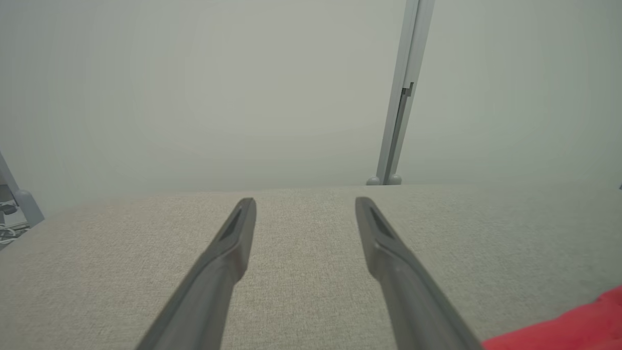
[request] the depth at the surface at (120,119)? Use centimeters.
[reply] 57.3 cm
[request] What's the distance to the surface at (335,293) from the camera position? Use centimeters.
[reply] 21.5 cm
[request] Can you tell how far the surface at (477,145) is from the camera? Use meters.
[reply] 0.749 m
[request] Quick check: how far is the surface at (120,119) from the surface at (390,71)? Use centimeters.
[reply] 65.0 cm
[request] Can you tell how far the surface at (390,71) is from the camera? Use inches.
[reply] 24.6 in
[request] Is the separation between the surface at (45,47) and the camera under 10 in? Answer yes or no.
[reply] No
